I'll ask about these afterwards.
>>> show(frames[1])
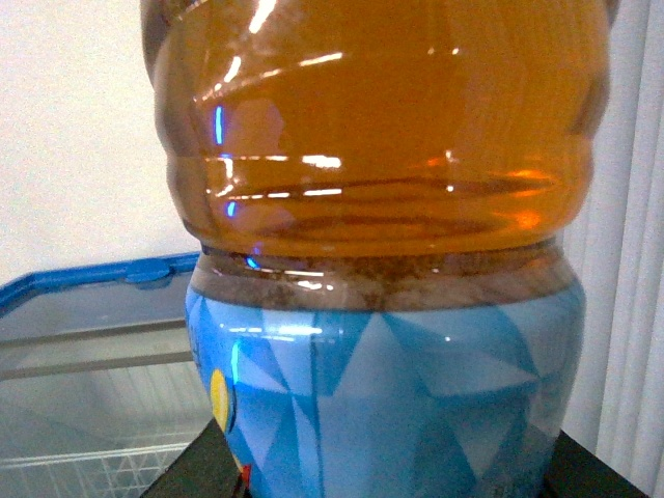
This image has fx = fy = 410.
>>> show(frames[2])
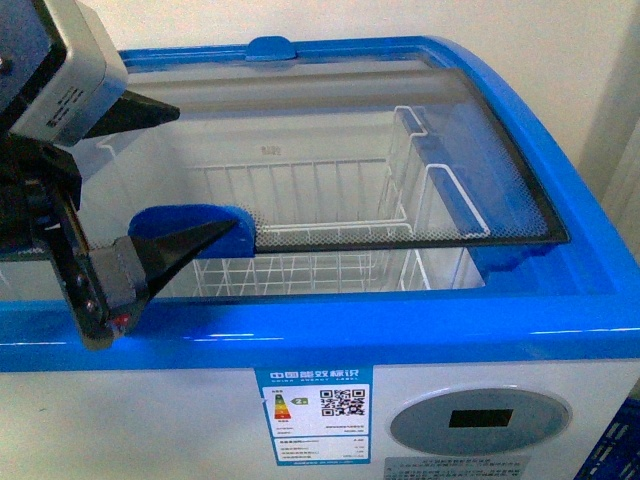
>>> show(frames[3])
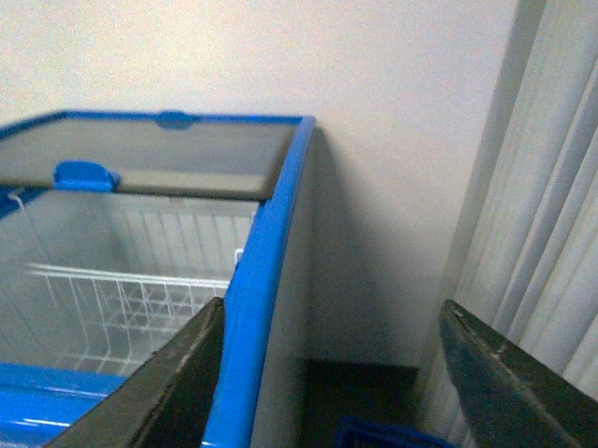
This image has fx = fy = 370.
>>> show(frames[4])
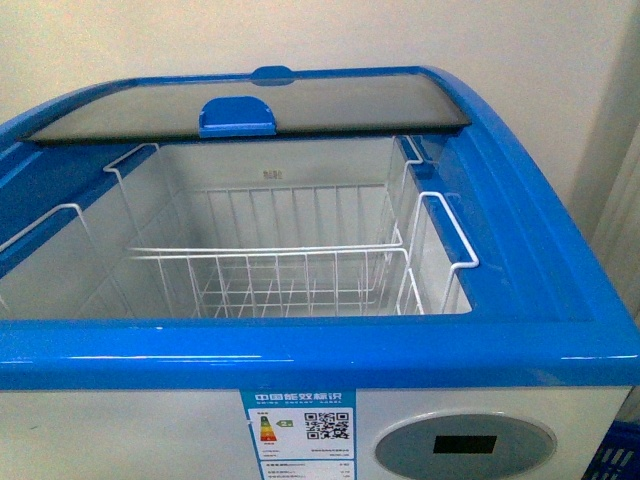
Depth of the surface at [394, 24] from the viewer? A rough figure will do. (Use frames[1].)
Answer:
About 7 cm.
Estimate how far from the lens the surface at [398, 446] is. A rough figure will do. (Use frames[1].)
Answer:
About 6 cm.
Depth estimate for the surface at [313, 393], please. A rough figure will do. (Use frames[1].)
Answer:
About 6 cm.
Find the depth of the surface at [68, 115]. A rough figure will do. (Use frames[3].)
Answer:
About 70 cm.
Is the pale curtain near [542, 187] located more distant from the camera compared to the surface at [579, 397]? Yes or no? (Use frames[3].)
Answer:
Yes.
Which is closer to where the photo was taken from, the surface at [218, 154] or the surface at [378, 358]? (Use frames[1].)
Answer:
The surface at [378, 358].
